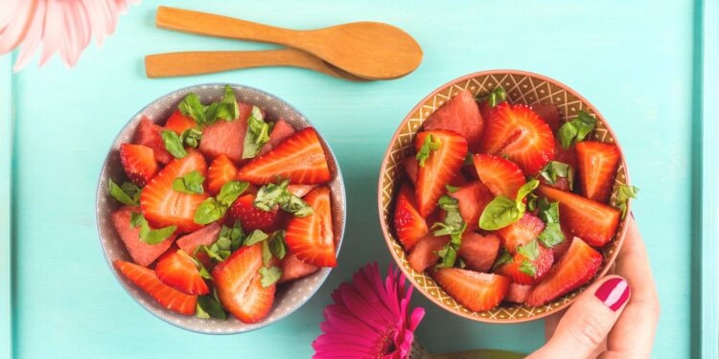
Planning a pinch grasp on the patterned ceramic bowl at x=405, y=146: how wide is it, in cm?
about 12.7 cm

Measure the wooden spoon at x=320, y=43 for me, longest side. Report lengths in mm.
about 152 mm

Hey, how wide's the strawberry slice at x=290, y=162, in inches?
about 0.9 in

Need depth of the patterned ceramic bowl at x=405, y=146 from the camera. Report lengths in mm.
about 492 mm

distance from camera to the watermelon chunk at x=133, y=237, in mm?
about 492 mm

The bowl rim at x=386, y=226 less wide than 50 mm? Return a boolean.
false

